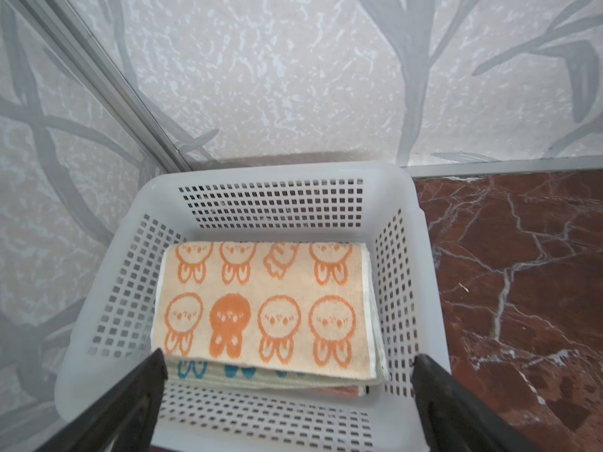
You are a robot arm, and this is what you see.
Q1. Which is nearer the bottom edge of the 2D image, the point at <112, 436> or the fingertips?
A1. the point at <112, 436>

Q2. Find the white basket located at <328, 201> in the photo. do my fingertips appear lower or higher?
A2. lower

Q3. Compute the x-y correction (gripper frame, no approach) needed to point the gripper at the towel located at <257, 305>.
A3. 3.2 cm left / 12.3 cm down

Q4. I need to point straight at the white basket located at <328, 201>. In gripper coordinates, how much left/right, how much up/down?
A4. 5.6 cm right / 3.5 cm down

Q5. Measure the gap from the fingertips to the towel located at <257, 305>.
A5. 20.8 cm

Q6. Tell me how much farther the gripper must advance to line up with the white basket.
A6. 24.6 cm

